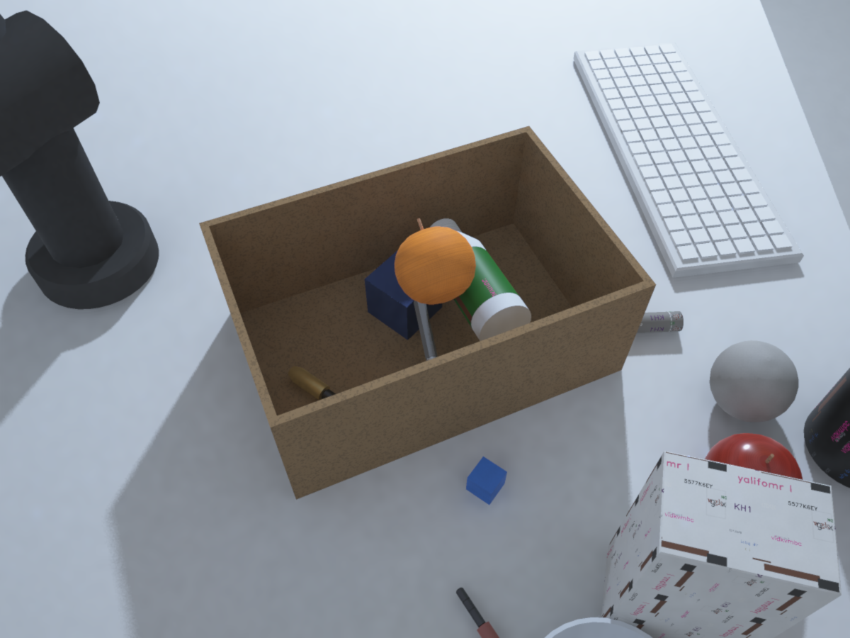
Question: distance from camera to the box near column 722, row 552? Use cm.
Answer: 38.8

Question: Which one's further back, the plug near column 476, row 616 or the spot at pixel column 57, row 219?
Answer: spot at pixel column 57, row 219

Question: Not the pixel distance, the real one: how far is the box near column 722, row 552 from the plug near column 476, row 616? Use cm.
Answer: 19.6

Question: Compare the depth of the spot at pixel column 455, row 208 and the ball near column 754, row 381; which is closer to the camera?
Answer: ball near column 754, row 381

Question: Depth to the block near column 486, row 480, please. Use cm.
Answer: 56.2

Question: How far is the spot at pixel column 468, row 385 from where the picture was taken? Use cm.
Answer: 54.9

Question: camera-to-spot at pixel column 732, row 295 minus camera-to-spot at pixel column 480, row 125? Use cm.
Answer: -14.7

